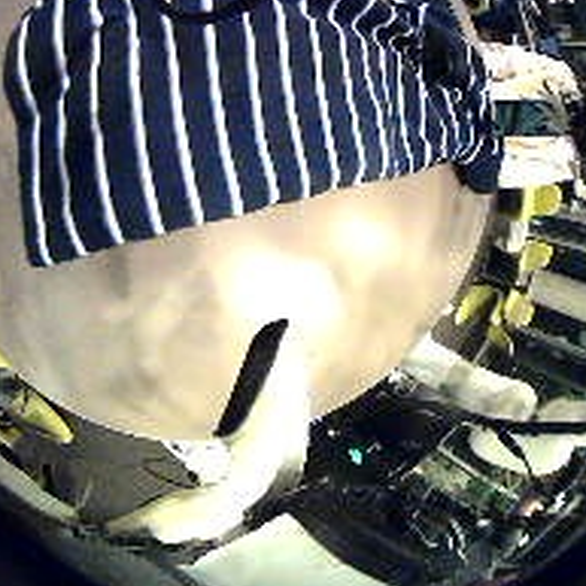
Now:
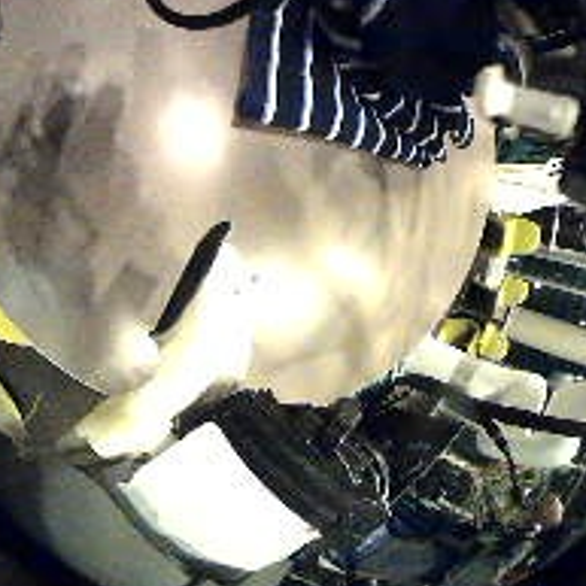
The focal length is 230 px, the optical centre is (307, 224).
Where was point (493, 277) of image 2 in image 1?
[514, 242]
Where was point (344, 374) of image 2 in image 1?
[321, 399]
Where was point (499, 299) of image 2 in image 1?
[521, 264]
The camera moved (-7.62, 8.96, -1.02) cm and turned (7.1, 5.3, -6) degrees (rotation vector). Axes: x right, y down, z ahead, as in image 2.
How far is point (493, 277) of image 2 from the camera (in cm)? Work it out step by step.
Same point in image 1: (514, 242)
Lens distortion: too large to triangulate
Depth ≈ 294.6 cm
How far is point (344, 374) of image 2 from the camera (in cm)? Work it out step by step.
Same point in image 1: (321, 399)
Lens distortion: too large to triangulate
Depth ≈ 24.6 cm
